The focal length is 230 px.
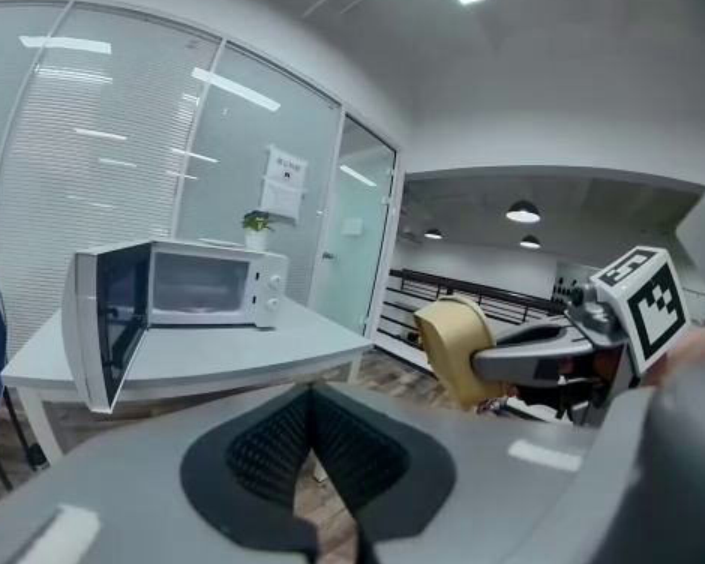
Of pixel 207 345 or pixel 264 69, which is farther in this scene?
pixel 264 69

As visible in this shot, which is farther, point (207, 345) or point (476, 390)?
point (207, 345)

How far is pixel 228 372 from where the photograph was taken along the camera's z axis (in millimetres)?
435

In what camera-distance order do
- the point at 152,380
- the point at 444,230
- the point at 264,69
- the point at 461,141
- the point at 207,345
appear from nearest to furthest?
the point at 152,380 → the point at 207,345 → the point at 264,69 → the point at 461,141 → the point at 444,230

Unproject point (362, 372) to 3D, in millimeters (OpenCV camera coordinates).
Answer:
(108, 869, 2109)

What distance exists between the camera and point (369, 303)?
8.704 ft

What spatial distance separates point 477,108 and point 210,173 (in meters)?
2.785

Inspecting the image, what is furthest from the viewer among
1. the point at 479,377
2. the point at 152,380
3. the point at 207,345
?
the point at 207,345

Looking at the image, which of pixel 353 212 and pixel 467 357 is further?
pixel 353 212

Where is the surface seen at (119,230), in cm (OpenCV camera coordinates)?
(-120.2, -27.0, 79.0)

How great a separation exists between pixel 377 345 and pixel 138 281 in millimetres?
2669

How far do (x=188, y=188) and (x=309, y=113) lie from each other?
3.707ft

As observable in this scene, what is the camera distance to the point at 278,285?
68.6 centimetres

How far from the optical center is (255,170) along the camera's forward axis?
131.4 centimetres

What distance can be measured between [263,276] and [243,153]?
1066 millimetres

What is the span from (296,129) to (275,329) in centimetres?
151.3

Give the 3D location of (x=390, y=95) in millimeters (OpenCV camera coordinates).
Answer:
(519, -2142, 2186)

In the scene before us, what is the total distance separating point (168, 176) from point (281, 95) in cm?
101.7

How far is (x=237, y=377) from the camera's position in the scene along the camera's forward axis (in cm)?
45.7

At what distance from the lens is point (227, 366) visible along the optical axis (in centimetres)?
44.6

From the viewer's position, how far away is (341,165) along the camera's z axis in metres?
1.993

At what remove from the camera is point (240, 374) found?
459mm

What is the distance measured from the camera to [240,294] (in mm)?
693
